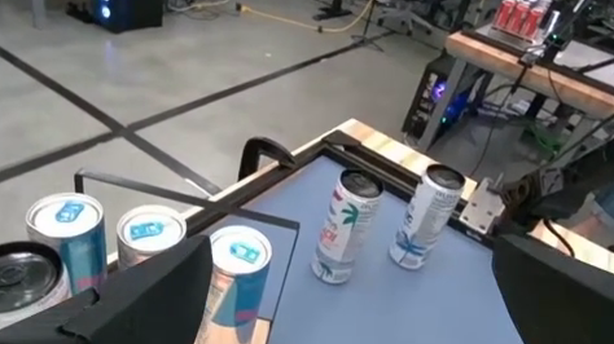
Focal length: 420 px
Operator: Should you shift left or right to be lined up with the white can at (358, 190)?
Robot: right
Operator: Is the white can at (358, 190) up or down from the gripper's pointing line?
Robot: down
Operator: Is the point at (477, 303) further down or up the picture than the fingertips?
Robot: down
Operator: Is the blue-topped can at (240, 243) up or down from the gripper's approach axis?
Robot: down
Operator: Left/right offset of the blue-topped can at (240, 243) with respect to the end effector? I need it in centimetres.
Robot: left: 7.3 cm
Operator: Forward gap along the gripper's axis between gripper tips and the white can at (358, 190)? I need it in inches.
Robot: 13.9 in
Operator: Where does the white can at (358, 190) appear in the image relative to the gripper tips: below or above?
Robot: above
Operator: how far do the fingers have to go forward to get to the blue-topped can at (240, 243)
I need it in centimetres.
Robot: 21.3 cm
